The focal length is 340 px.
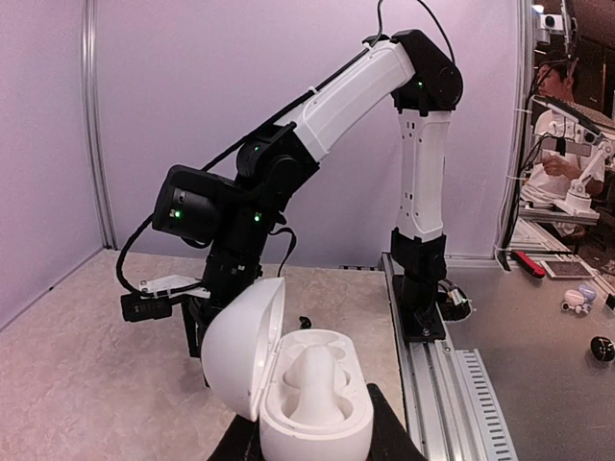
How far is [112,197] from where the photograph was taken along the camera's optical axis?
806 mm

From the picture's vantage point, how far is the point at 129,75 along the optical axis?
0.68 meters

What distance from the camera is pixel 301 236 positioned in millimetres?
791

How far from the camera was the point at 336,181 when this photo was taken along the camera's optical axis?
737 mm

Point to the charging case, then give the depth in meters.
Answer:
(309, 407), 0.062 meters

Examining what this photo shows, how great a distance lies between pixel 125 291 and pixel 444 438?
2.023ft

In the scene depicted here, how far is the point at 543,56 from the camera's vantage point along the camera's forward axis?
544 millimetres

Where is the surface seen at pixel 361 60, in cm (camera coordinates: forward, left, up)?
(35.3, -6.1, 19.6)

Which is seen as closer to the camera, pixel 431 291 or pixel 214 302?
pixel 214 302

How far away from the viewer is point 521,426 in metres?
0.32

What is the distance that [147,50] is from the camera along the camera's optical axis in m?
0.66

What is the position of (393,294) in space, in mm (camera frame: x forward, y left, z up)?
(622, -161, -120)

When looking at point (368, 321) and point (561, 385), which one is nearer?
point (561, 385)

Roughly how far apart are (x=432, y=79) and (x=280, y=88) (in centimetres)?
38.4

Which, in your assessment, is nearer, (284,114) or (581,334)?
(284,114)

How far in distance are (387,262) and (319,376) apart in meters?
0.70

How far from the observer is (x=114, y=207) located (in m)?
0.82

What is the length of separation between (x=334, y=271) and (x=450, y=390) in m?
0.37
